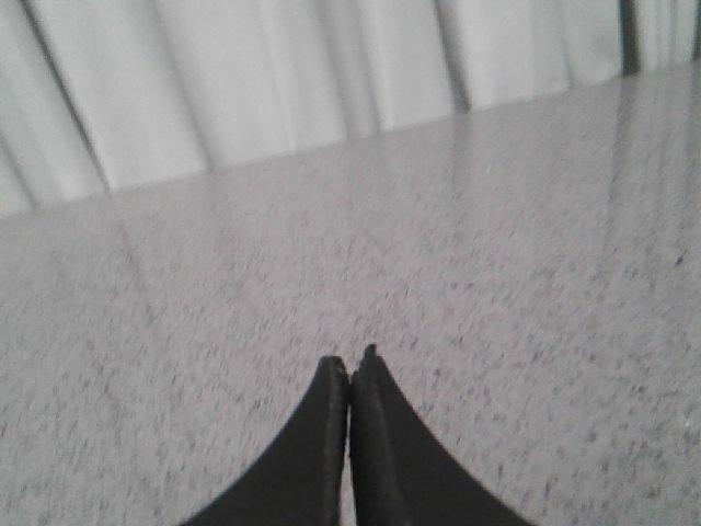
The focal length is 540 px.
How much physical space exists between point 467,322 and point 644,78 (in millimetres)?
522

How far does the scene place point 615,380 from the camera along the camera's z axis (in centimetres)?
21.5

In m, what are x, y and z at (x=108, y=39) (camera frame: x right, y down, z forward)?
(-0.219, -0.182, 0.493)

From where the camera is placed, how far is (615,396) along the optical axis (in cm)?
20.8

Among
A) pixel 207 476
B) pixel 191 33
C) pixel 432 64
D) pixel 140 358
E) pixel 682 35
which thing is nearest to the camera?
pixel 207 476

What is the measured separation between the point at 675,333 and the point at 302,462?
0.712ft

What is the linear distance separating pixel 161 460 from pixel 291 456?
16.2 centimetres

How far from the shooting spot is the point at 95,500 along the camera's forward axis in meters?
0.200

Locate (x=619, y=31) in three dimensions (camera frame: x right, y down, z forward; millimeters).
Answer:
(339, -266, 691)

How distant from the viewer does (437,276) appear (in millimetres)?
306

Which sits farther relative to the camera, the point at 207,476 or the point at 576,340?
the point at 576,340

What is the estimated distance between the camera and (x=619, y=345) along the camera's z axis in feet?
0.763

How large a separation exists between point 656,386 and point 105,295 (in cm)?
30.7

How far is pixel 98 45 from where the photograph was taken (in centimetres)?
49.2

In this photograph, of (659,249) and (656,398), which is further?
(659,249)

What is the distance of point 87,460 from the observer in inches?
8.62

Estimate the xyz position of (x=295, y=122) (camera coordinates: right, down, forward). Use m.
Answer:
(-0.060, -0.126, 0.574)

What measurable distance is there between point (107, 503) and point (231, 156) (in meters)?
0.438

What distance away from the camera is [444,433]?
20.3cm

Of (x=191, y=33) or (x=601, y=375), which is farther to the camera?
(x=191, y=33)

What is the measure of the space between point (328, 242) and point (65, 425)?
18.7cm

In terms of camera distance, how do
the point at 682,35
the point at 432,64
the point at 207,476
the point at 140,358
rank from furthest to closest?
the point at 682,35 > the point at 432,64 > the point at 140,358 > the point at 207,476

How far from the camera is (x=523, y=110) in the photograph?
1.951 ft
